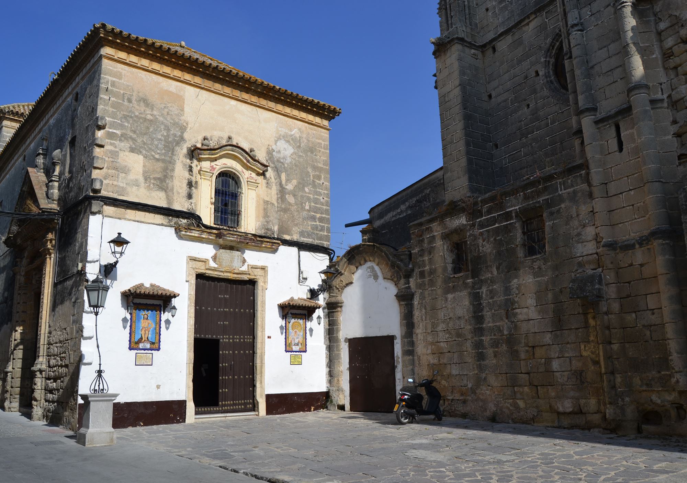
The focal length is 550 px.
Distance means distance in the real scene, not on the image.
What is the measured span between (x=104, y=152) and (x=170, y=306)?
3.61 meters

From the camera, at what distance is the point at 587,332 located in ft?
29.7

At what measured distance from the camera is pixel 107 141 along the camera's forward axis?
11930mm

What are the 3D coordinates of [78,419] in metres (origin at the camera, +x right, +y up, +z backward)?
(-5.05, -3.39, -10.48)

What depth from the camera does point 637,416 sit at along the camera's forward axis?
26.8 ft

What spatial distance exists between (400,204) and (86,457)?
15978 mm

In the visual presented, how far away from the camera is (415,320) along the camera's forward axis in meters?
12.5

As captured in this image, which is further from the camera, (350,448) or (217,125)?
(217,125)

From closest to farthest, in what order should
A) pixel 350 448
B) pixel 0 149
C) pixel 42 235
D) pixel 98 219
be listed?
1. pixel 350 448
2. pixel 98 219
3. pixel 42 235
4. pixel 0 149

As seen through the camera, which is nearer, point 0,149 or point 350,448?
point 350,448

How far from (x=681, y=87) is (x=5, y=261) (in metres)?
18.5

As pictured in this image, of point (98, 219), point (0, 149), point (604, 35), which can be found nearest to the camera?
point (604, 35)

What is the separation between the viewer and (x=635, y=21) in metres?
8.91

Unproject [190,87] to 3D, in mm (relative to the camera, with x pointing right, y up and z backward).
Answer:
(-3779, 3796, -13609)

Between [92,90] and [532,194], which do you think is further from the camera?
[92,90]

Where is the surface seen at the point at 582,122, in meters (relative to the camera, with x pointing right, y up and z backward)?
(4.07, 2.02, -9.38)

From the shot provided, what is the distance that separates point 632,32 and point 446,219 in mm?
4883

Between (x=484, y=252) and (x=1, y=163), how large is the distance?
17519 millimetres

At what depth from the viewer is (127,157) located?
12.2 metres

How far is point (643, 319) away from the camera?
820cm

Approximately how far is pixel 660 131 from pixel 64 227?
12.0 m

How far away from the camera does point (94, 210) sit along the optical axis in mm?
11359

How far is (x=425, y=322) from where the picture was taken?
12211 millimetres
